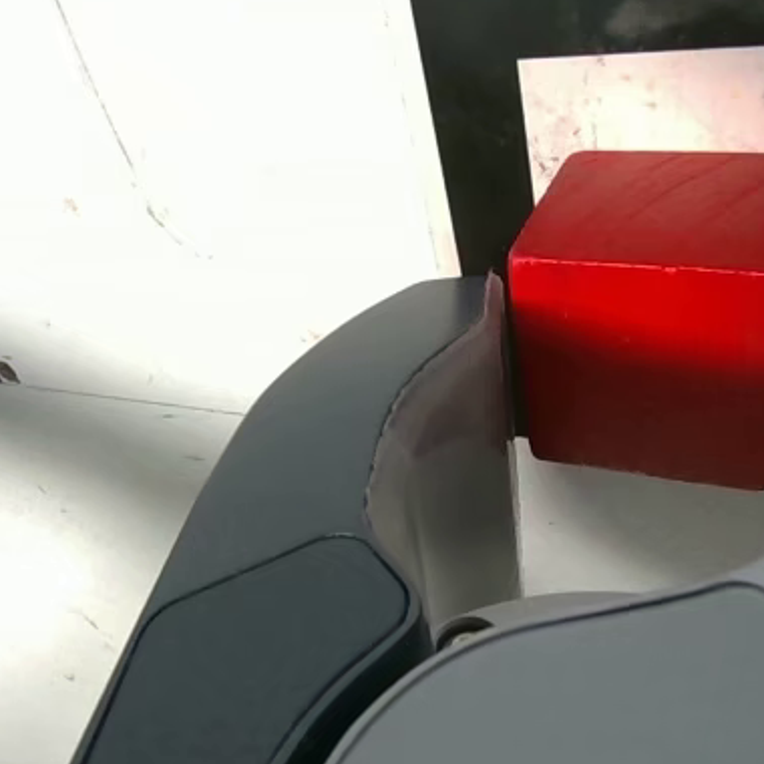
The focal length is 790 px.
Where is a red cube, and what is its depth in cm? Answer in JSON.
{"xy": [654, 260], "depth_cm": 10.8}
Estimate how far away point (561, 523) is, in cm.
20.3
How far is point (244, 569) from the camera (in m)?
0.074
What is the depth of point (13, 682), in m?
0.425
